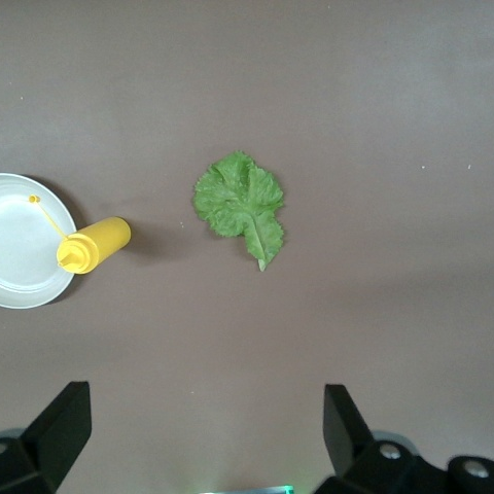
x, y, z in millimetres of the green lettuce leaf relative to the camera (x right, y down, z forward)?

(1, -71, 559)

